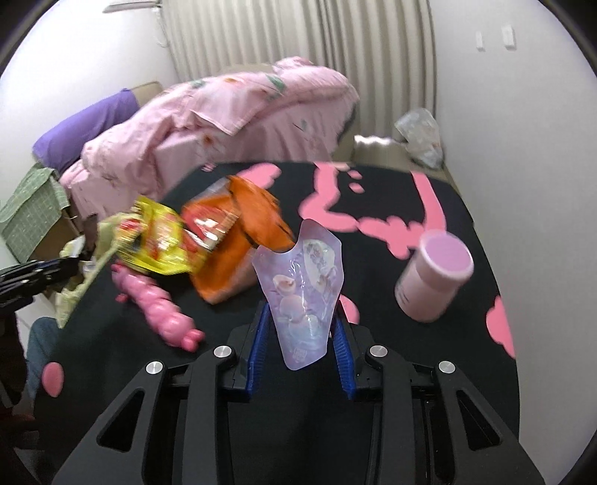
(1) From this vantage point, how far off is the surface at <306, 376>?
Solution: 15.8 cm
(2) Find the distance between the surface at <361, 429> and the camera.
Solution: 12.4 cm
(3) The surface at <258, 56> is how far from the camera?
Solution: 163.6 cm
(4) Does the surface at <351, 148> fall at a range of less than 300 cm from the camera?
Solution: yes
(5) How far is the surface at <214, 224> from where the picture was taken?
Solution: 22.0 cm
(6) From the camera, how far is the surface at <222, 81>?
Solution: 39.4 cm
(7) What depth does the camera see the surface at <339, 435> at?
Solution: 12.3 cm
